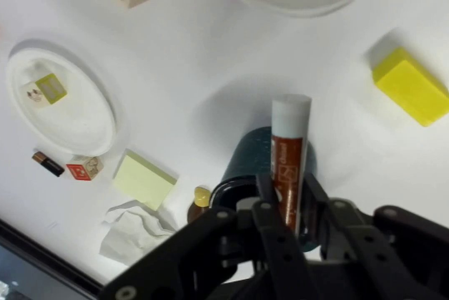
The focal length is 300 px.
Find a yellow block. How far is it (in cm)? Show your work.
Pixel: (415, 89)
Edges: (382, 60), (442, 116)
Apparent size = √((442 − 382)² + (116 − 60)²) = 82 px
Physical size ≈ 6.5 cm
Distance from the camera = focal length × physical size ÷ apparent size = 300 × 6.5 ÷ 82 = 23.8 cm
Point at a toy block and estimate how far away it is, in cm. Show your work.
Pixel: (50, 89)
Edges: (24, 96), (55, 75)
Apparent size = √((55 − 24)² + (96 − 75)²) = 37 px
Physical size ≈ 4.3 cm
Distance from the camera = focal length × physical size ÷ apparent size = 300 × 4.3 ÷ 37 = 34.9 cm
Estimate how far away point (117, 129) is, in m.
0.397
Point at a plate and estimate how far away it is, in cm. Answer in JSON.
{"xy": [84, 121], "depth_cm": 40.6}
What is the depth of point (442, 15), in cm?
23.0
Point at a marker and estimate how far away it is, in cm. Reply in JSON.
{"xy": [288, 162], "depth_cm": 14.8}
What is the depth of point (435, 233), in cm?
10.3
